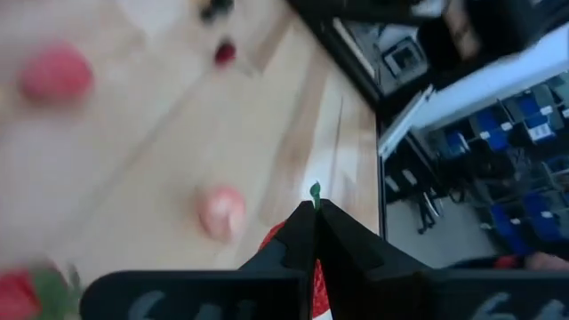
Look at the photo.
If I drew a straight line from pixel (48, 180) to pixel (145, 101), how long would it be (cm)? 7.6 cm
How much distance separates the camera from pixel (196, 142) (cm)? 20.7 cm
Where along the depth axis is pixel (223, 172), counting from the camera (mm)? 214 mm
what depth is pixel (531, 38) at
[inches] 5.6 in
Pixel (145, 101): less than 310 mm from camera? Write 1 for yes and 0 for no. 1
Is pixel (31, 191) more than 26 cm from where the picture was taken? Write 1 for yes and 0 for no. 0
